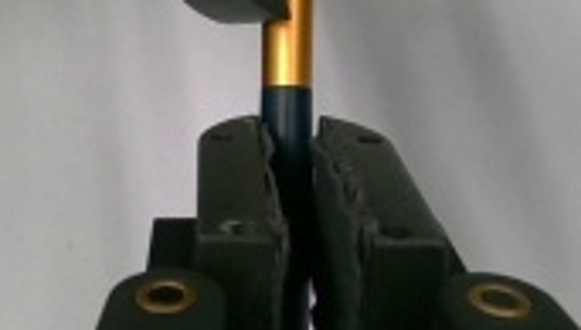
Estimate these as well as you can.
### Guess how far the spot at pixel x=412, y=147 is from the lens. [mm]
218 mm.

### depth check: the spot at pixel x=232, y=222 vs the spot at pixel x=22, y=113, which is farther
The spot at pixel x=22, y=113.

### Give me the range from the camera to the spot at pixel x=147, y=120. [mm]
220 mm.

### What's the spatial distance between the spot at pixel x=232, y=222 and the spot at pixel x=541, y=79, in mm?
174 mm.

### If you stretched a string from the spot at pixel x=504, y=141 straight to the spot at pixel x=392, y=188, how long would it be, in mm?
146 mm.

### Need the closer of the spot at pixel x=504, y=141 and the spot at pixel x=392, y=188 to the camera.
The spot at pixel x=392, y=188.

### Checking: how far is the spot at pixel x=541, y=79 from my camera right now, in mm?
227 mm.

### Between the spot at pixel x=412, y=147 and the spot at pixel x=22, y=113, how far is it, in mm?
118 mm.

